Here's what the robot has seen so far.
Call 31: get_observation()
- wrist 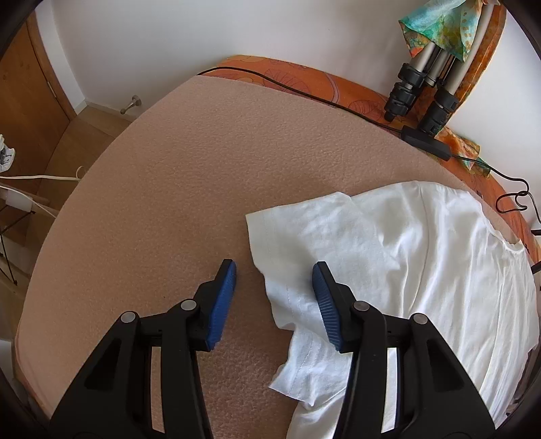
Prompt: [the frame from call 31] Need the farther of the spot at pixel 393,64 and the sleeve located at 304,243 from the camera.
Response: The spot at pixel 393,64.

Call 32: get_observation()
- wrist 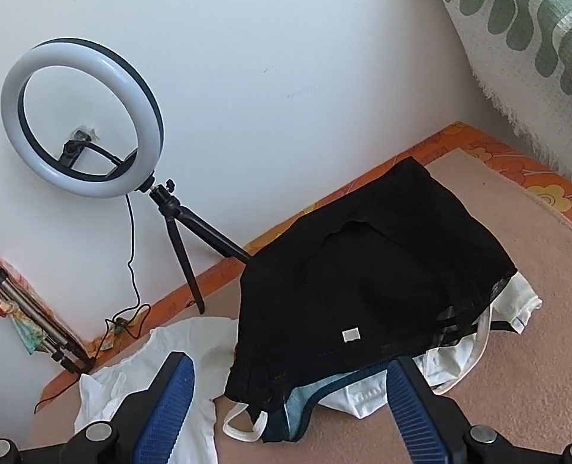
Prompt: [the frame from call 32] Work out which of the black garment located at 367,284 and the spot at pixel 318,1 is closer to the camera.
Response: The black garment located at 367,284.

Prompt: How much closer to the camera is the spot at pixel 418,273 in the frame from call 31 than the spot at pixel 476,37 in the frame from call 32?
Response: 30 cm.

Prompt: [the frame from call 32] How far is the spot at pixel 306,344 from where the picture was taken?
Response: Approximately 29 cm.

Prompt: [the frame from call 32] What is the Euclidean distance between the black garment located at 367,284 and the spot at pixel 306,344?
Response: Approximately 7 cm.

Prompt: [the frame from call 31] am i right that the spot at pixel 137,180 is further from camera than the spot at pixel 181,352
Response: Yes.

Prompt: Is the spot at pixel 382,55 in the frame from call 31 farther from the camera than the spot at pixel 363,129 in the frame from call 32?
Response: No.

